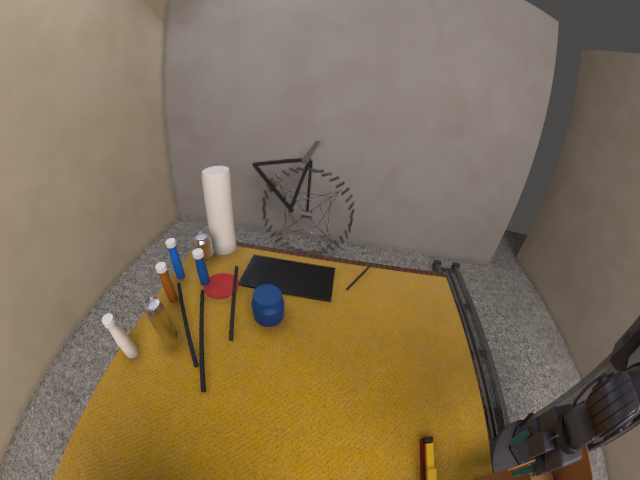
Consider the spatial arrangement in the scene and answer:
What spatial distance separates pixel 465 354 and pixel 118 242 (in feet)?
7.500

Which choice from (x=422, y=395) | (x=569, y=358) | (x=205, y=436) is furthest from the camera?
(x=569, y=358)

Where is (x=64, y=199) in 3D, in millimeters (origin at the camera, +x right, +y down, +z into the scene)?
(-1609, -255, 979)

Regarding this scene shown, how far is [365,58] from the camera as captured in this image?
1.433 metres

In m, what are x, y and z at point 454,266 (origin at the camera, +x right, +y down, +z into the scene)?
(1.238, 0.244, 2.078)

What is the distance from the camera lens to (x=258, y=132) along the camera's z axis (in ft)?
6.038

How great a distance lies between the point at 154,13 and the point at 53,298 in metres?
2.270

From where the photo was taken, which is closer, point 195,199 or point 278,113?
point 278,113

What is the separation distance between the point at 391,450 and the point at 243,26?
2389 mm

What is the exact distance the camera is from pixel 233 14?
1.289 m

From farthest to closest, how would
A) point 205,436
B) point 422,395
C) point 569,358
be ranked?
1. point 569,358
2. point 422,395
3. point 205,436

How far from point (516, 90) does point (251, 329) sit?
235.1cm

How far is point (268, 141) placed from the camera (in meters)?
1.875

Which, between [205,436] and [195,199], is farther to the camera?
[195,199]

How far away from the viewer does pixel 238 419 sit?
42.7 cm

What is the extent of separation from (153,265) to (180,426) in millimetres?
1766

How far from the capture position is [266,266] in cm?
84.6

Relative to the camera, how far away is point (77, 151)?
100.3 cm

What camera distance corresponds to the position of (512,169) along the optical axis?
65.81 inches

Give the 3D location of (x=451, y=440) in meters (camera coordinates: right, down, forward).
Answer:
(0.305, 0.466, 0.395)

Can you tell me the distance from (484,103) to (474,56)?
1.244 feet

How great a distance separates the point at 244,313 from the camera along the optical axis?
0.679m

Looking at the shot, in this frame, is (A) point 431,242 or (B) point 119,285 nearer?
(B) point 119,285
